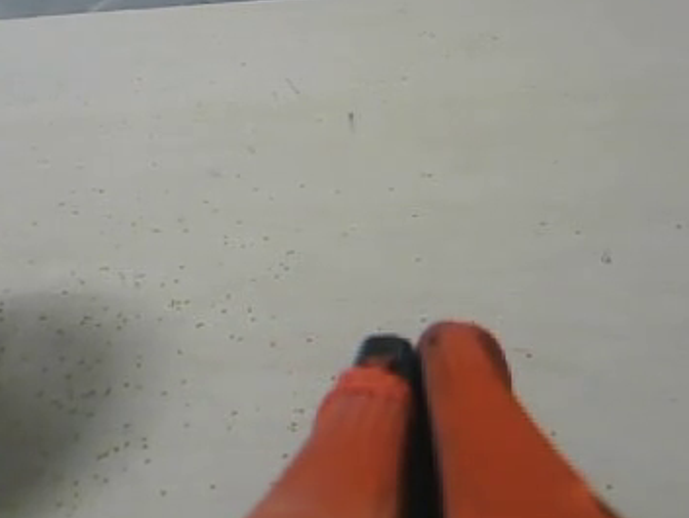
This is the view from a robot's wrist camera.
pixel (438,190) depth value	475 millimeters
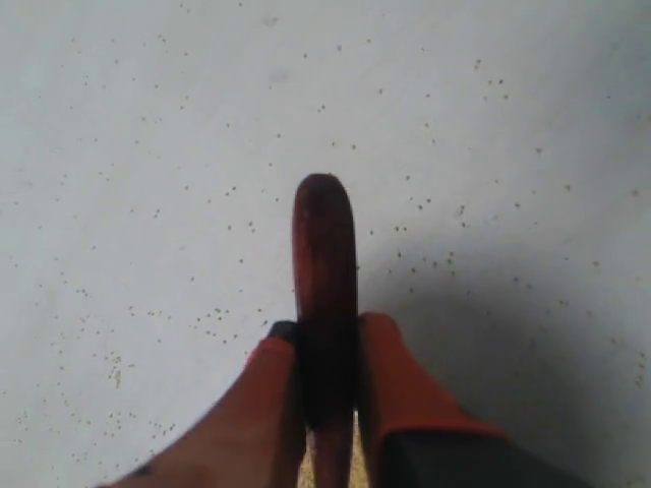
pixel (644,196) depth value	171 millimeters
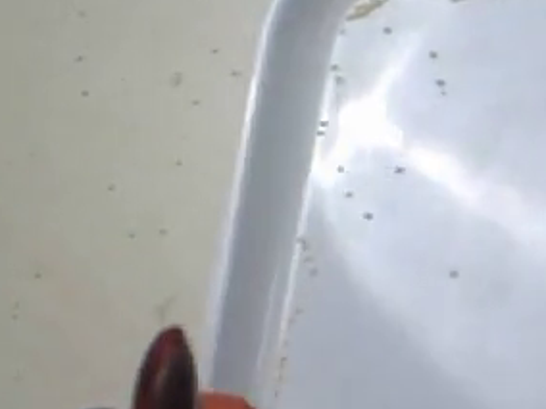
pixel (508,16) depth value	240 millimeters
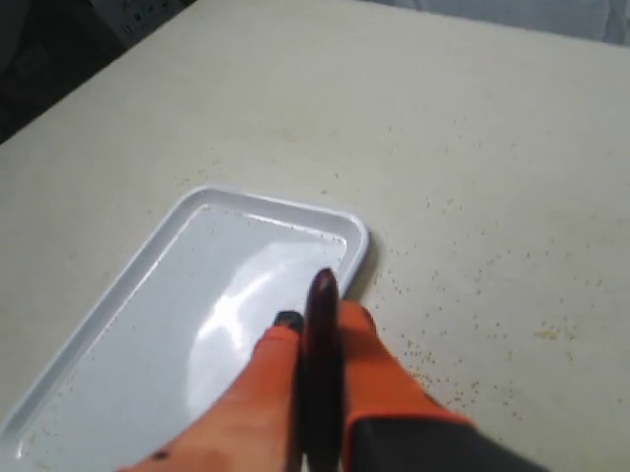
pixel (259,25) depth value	640 millimeters
